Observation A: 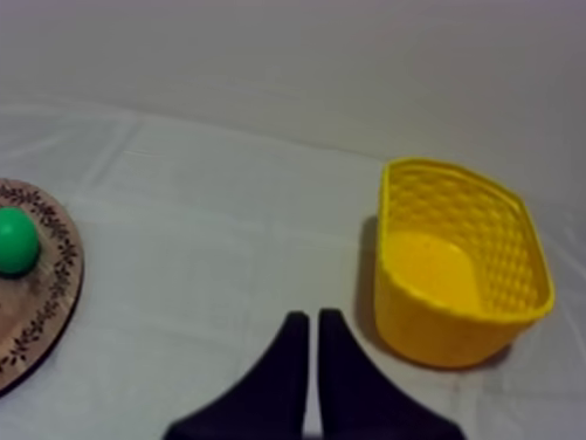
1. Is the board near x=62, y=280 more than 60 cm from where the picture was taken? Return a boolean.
False
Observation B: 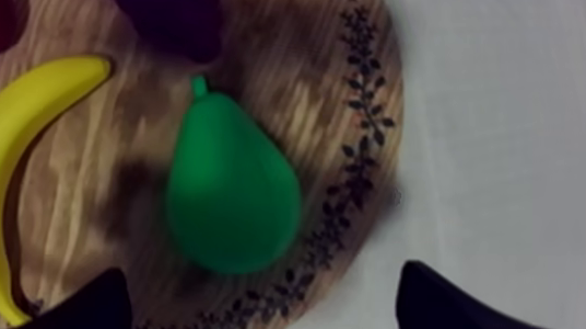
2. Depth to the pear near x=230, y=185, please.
17 cm
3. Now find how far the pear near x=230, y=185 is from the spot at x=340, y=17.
12 cm
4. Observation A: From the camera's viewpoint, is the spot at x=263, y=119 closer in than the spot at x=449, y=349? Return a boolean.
False
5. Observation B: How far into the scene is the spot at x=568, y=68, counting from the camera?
27 cm
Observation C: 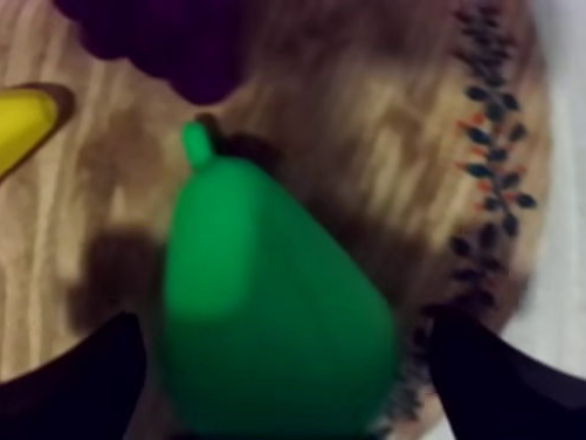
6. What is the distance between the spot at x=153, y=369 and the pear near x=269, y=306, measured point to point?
7 cm
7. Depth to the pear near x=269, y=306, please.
9 cm
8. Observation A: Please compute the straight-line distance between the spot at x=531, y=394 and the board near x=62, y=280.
49 cm
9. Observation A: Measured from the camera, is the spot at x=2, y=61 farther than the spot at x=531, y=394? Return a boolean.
True
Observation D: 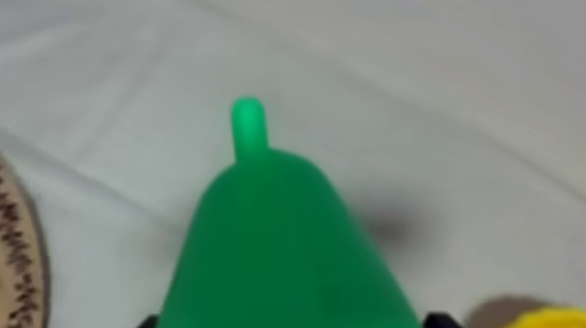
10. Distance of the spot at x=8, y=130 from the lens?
44 cm
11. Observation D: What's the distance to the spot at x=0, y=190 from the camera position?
42 cm
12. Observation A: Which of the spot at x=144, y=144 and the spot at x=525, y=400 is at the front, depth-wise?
The spot at x=525, y=400
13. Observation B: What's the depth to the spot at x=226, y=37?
22 cm
